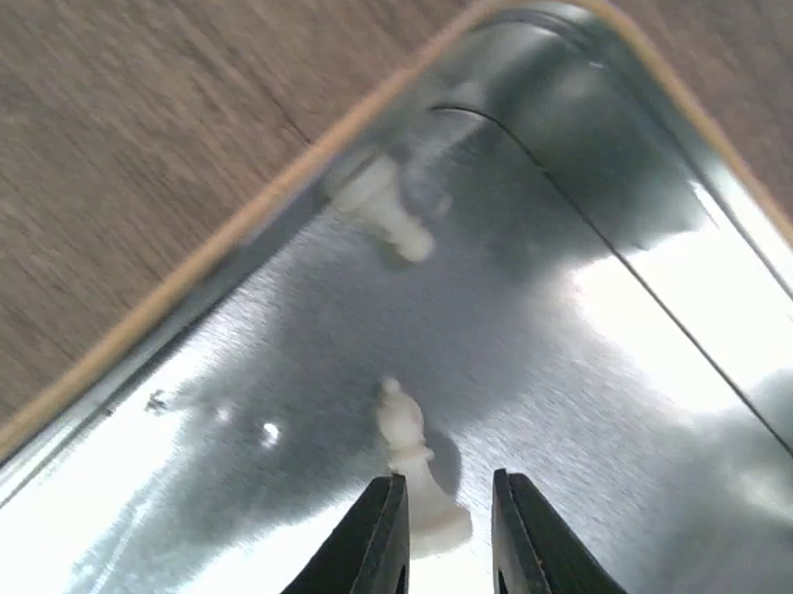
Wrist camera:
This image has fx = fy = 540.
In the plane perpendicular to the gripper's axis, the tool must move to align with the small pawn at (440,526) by 0.00 m to the left and 0.03 m down.
